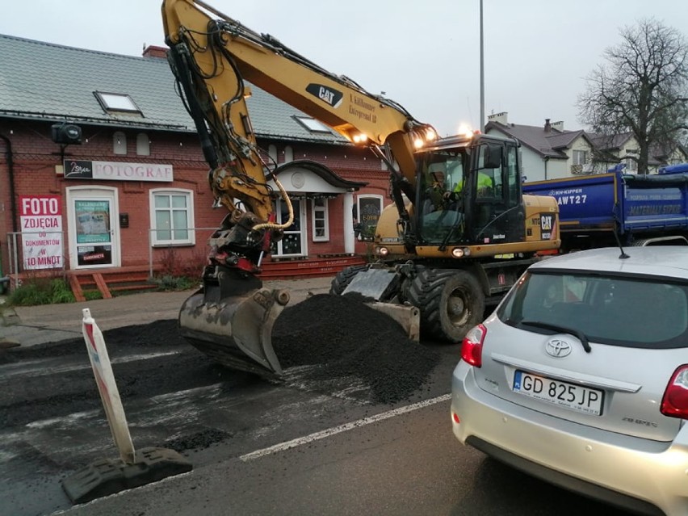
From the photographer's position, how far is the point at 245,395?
5.64 m

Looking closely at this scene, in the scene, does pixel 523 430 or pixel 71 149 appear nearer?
pixel 523 430

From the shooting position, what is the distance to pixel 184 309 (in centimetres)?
630

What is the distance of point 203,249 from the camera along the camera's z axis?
16.4m

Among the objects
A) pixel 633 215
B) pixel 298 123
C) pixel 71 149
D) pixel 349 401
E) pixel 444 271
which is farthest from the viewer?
pixel 298 123

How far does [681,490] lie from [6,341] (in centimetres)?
910

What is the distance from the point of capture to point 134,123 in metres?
14.7

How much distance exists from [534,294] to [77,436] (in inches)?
156

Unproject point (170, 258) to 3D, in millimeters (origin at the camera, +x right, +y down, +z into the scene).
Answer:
(-4958, 23, 15266)

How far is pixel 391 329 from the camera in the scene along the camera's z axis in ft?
23.3

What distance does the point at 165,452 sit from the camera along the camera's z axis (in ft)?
13.3

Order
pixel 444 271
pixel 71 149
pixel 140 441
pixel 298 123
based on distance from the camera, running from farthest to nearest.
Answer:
pixel 298 123 → pixel 71 149 → pixel 444 271 → pixel 140 441

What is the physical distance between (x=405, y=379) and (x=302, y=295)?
7.60 metres

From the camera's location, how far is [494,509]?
335cm

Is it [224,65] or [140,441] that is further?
[224,65]

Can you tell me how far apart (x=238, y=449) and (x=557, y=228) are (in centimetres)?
770

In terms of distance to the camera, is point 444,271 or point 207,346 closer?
point 207,346

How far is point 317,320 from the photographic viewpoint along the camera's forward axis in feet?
24.6

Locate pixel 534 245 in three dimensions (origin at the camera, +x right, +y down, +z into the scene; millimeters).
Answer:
(3287, -209, 9219)

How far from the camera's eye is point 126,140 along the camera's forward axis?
15.0 m

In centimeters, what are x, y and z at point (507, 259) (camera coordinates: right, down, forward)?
(283, 3, 923)

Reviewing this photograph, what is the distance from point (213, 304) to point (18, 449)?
88.4 inches

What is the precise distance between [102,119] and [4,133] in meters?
2.33
